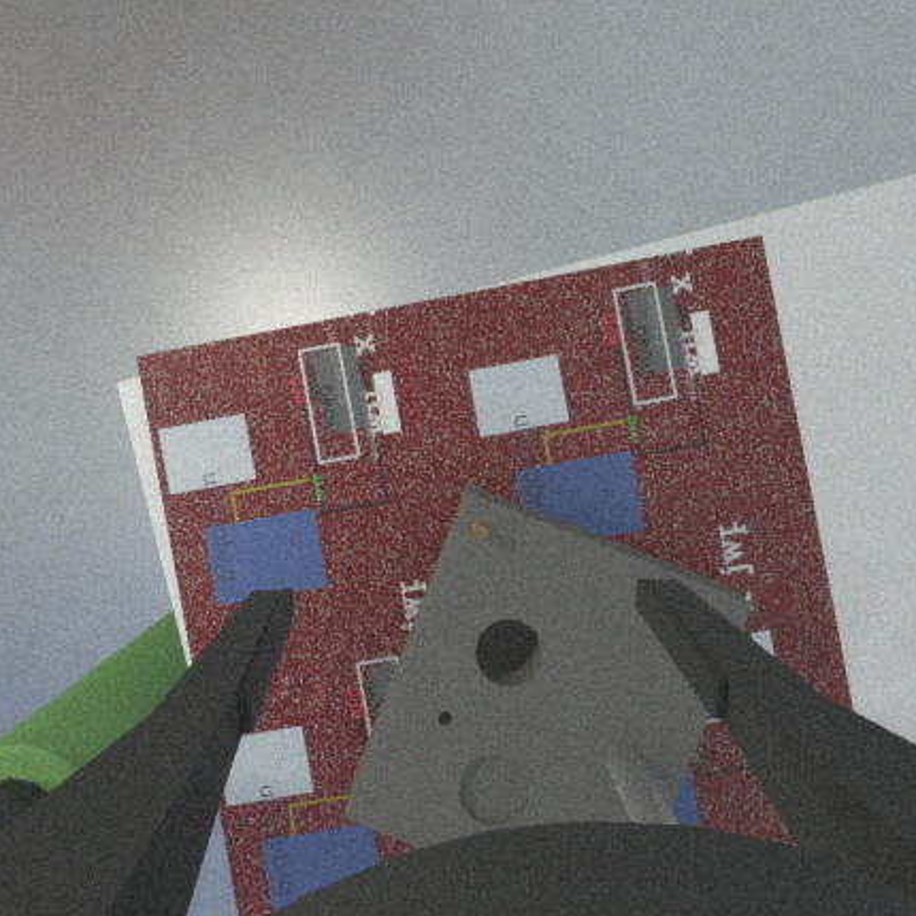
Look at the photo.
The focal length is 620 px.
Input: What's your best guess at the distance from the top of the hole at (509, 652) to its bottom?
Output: 2.8 centimetres
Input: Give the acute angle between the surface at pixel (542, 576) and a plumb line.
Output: 90°
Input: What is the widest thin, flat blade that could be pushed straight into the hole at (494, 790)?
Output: 3.5 centimetres
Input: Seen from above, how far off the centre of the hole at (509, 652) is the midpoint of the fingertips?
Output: 8.3 centimetres
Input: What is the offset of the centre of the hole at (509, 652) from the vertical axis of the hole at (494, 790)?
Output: 6.8 centimetres
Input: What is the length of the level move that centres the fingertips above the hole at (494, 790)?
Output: 14.7 centimetres
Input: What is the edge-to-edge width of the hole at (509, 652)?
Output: 3.3 centimetres
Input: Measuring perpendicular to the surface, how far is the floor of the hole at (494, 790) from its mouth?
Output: 0.4 centimetres
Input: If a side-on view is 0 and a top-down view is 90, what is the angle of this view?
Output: 85°
